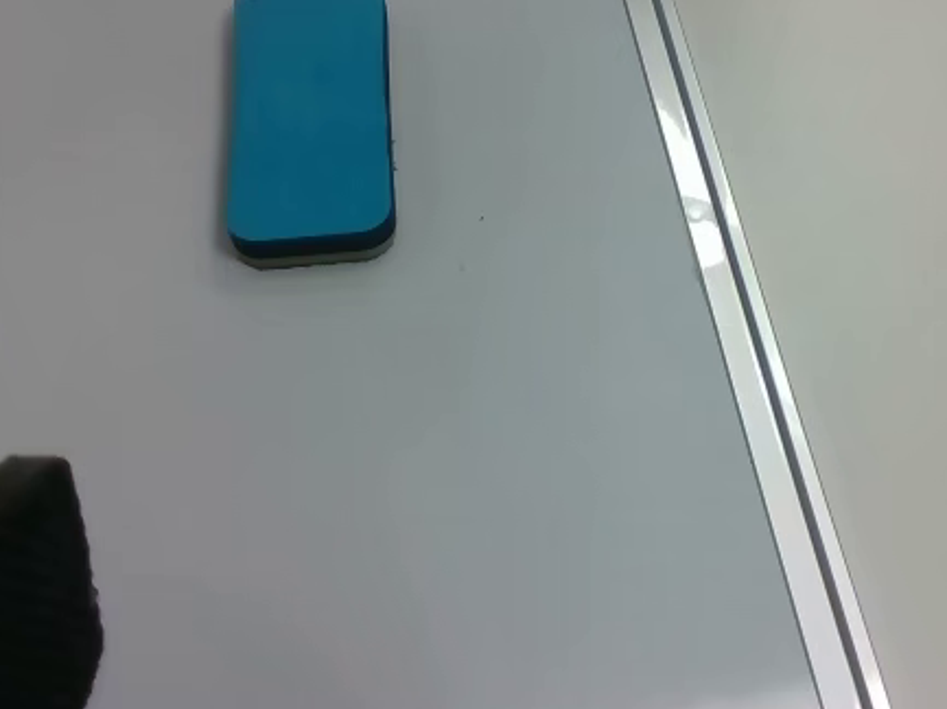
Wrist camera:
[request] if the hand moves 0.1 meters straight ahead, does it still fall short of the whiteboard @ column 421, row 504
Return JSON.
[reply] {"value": true}
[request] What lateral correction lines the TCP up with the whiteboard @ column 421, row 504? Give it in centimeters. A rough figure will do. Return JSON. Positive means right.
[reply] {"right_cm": -5}
